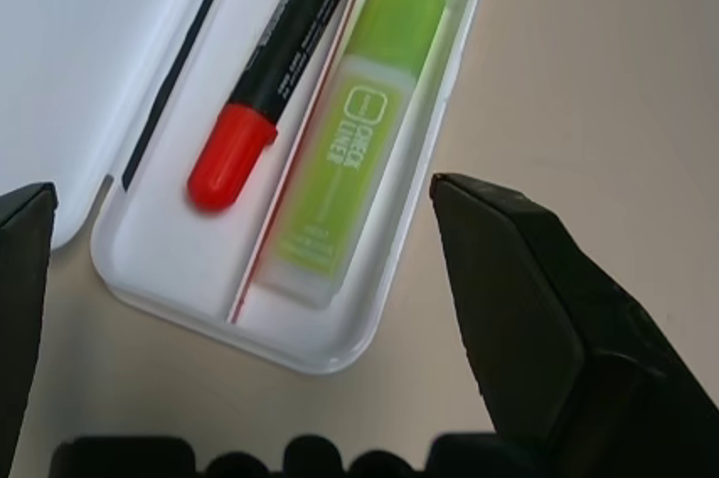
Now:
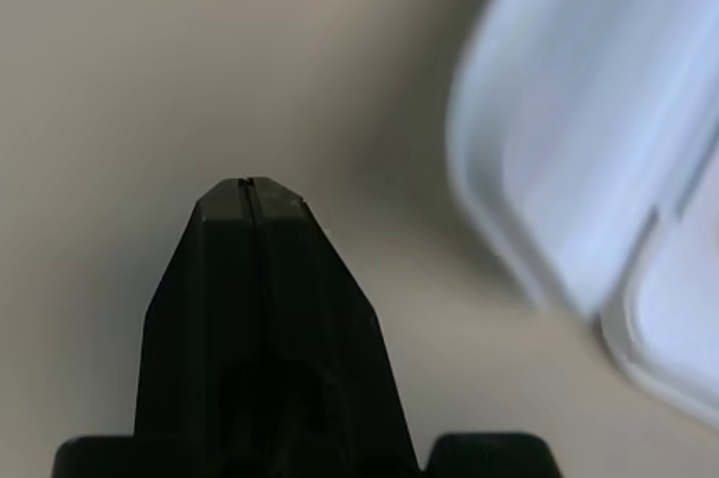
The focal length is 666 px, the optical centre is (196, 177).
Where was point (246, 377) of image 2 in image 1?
on the gripper
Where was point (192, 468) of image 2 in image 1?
on the gripper
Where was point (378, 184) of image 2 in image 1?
out of view
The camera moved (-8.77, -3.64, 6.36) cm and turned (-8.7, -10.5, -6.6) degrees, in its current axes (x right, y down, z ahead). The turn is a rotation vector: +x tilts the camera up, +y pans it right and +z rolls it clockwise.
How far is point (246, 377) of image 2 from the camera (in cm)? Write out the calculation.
Same point in image 1: it moves with the camera, so can't triangulate
Depth by eye ≈ 7.7 cm
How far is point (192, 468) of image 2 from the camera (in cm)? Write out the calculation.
Same point in image 1: it moves with the camera, so can't triangulate
Depth by eye ≈ 6.1 cm
